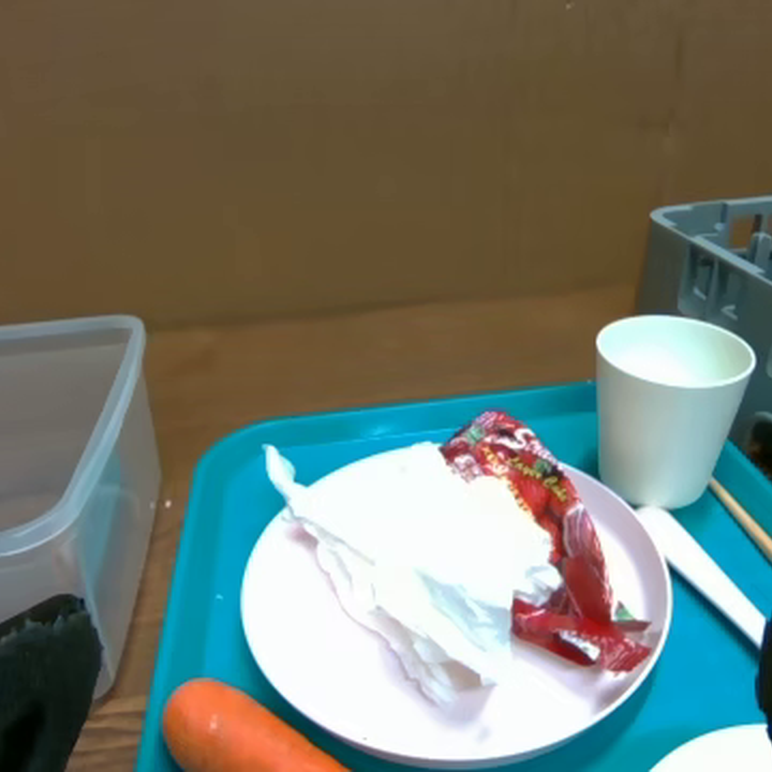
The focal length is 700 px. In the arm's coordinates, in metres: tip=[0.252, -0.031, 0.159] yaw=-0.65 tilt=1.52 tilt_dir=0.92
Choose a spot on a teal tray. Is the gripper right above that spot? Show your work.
Teal tray: at (693, 698)
Spot straight below the gripper: below the picture
Gap right in the picture: about 0.101 m
Gap up in the picture: about 0.112 m
Picture right, in the arm's axes = (cos(yaw), sin(yaw)) = (cos(-0.65), sin(-0.65)) = (0.796, -0.605)
Picture up, in the arm's axes = (-sin(yaw), cos(yaw)) = (0.605, 0.796)
Move = gap right * picture right + gap up * picture up = 0.101 * (0.796, -0.605) + 0.112 * (0.605, 0.796) = (0.148, 0.028) m
Goal = tip + move = (0.252, -0.031) + (0.148, 0.028) = (0.400, -0.003) m
Distance to move = sqrt(0.148^2 + 0.028^2) = 0.151 m
Lined up (within 0.02 m)? 0.151 >= 0.02, so no
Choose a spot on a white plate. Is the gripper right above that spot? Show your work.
White plate: at (327, 661)
Spot straight below the gripper: below the picture
Gap right in the picture: about -0.045 m
Gap up in the picture: about 0.130 m
Picture right, in the arm's axes = (cos(yaw), sin(yaw)) = (cos(-0.65), sin(-0.65)) = (0.796, -0.605)
Picture up, in the arm's axes = (-sin(yaw), cos(yaw)) = (0.605, 0.796)
Move = gap right * picture right + gap up * picture up = -0.045 * (0.796, -0.605) + 0.130 * (0.605, 0.796) = (0.043, 0.131) m
Goal = tip + move = (0.252, -0.031) + (0.043, 0.131) = (0.295, 0.100) m
Distance to move = sqrt(0.043^2 + 0.131^2) = 0.138 m
Lined up (within 0.02 m)? 0.138 >= 0.02, so no
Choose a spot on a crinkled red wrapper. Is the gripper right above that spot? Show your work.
Crinkled red wrapper: at (580, 625)
Spot straight below the gripper: below the picture
Gap right in the picture: about 0.057 m
Gap up in the picture: about 0.127 m
Picture right, in the arm's axes = (cos(yaw), sin(yaw)) = (cos(-0.65), sin(-0.65)) = (0.796, -0.605)
Picture up, in the arm's axes = (-sin(yaw), cos(yaw)) = (0.605, 0.796)
Move = gap right * picture right + gap up * picture up = 0.057 * (0.796, -0.605) + 0.127 * (0.605, 0.796) = (0.122, 0.067) m
Goal = tip + move = (0.252, -0.031) + (0.122, 0.067) = (0.374, 0.036) m
Distance to move = sqrt(0.122^2 + 0.067^2) = 0.139 m
Lined up (within 0.02 m)? 0.139 >= 0.02, so no
